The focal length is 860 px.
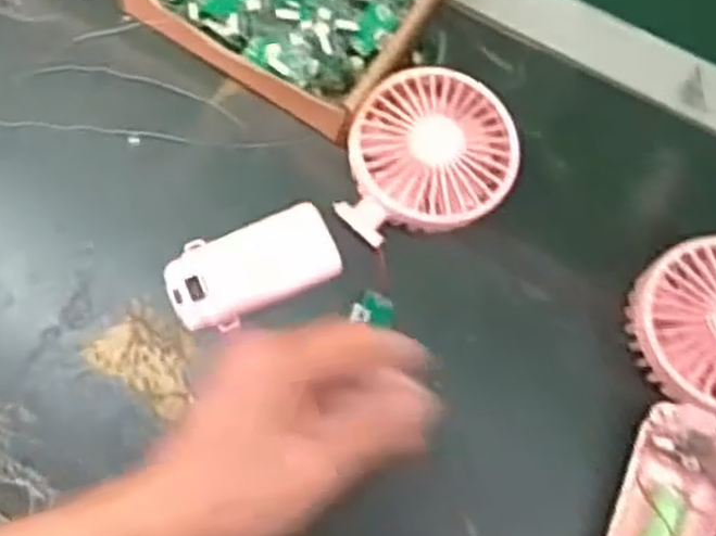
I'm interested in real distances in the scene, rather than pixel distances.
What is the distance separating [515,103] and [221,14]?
0.186 metres

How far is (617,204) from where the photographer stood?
0.531 metres

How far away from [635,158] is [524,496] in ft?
0.670

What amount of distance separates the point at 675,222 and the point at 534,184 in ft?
0.265

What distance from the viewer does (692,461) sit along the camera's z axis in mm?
472

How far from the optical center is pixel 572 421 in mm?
491

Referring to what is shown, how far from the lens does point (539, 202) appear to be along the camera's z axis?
1.714 ft

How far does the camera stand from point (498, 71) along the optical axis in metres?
0.529

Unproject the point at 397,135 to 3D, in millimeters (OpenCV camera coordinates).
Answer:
(20, -74, 471)

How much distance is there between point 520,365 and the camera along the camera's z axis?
0.497 meters

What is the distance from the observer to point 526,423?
48.5 cm

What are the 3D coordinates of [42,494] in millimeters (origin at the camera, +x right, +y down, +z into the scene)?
(-164, 117, 443)

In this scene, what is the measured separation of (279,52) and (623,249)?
228 mm

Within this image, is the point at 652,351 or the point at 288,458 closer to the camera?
the point at 288,458

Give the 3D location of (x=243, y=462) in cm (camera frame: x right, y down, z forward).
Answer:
(-4.6, 7.5, 34.6)

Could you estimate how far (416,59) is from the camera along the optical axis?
0.520 m

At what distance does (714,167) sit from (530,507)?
0.220m

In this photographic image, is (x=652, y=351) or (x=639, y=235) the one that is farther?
(x=639, y=235)

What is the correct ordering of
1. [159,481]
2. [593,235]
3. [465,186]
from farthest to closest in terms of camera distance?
[593,235]
[465,186]
[159,481]

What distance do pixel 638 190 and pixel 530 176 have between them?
0.062m

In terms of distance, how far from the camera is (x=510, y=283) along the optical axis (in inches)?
20.04

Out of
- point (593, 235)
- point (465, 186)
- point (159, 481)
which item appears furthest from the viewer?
point (593, 235)

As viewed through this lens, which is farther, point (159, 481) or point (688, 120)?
point (688, 120)
